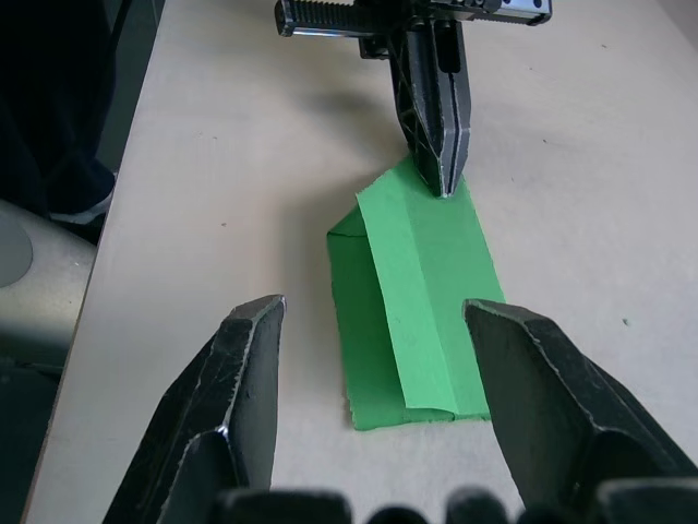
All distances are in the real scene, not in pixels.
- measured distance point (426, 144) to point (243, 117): 87 millimetres
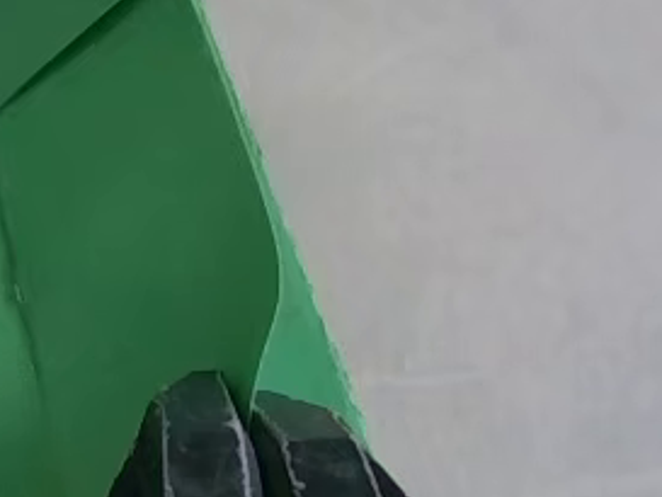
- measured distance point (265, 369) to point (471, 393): 28 millimetres
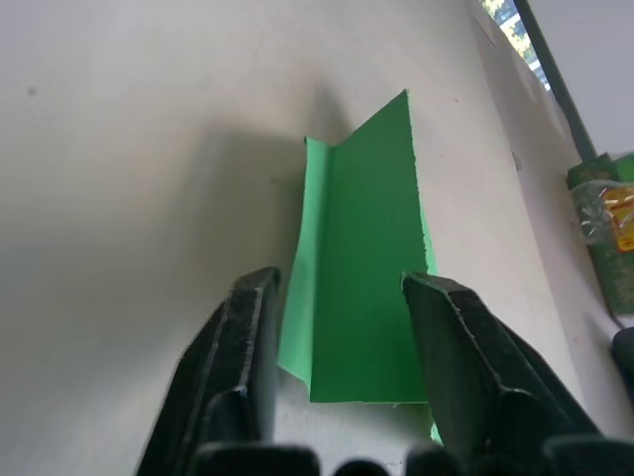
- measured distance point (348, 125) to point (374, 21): 106 millimetres
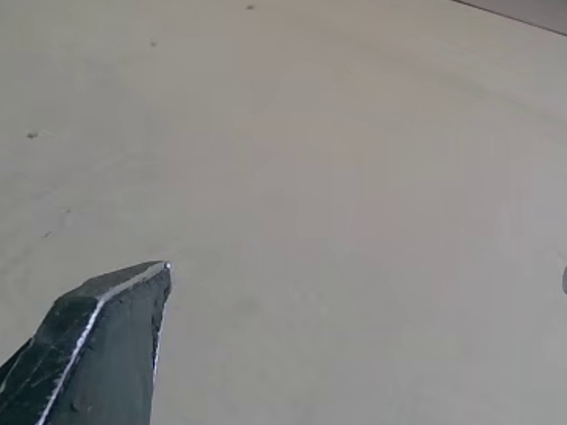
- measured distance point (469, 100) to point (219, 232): 107 millimetres
